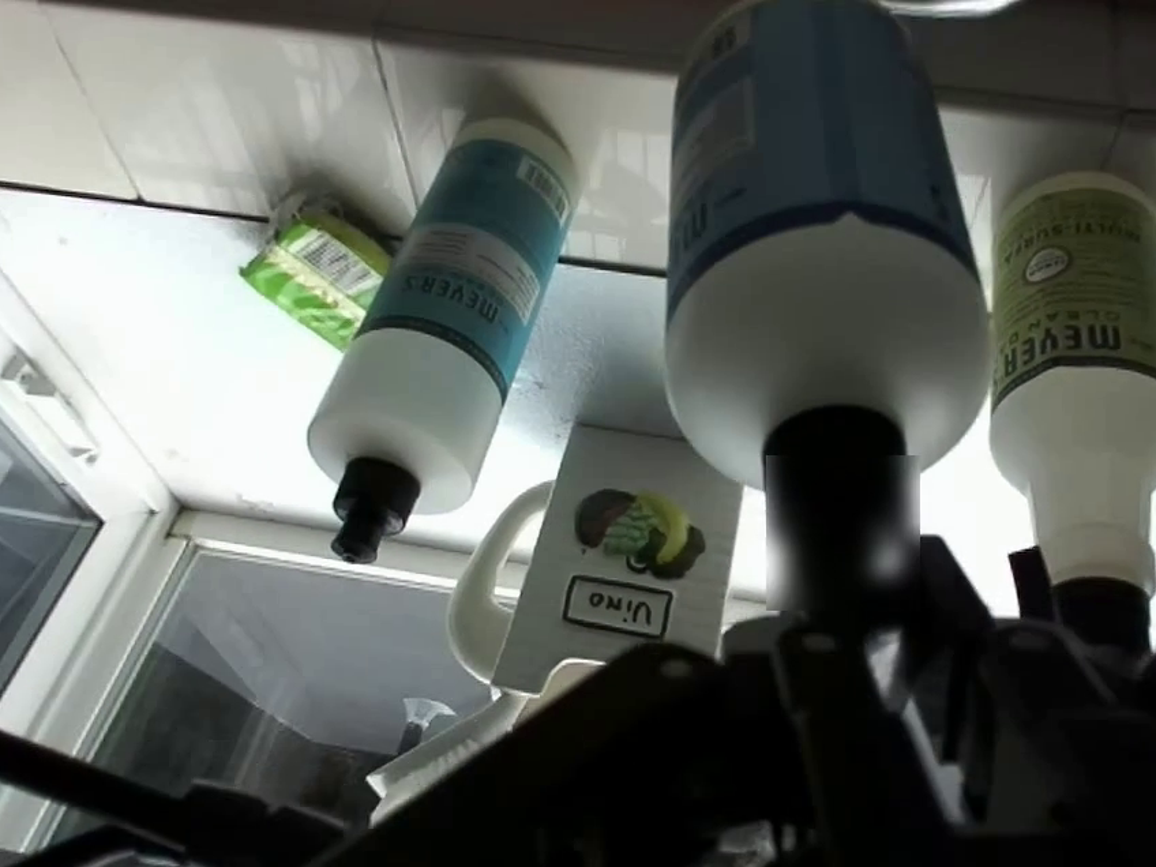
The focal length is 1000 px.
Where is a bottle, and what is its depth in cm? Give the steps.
Pixel: (401, 431)
Opposite edges: (370, 307), (512, 380)
Size in the image = √((512 - 370)² + (380 - 307)²) = 160 px
Actual size ≈ 5.8 cm
Depth = focal length × actual size / size in the image = 1000 × 5.8 / 160 = 36.2 cm
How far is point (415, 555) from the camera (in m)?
0.774
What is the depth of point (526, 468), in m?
0.653
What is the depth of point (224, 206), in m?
0.512
